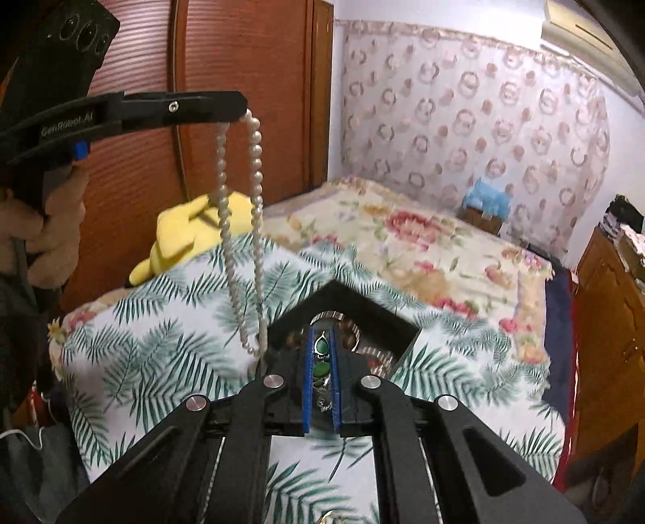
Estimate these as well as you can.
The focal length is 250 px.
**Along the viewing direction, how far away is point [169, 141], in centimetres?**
69.7 centimetres

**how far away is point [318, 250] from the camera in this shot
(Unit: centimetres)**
90.0 centimetres

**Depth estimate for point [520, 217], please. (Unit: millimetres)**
1422 millimetres

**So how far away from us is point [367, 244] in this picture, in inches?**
38.3 inches

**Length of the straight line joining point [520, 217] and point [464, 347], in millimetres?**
1610 millimetres

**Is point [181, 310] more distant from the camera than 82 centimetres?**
no

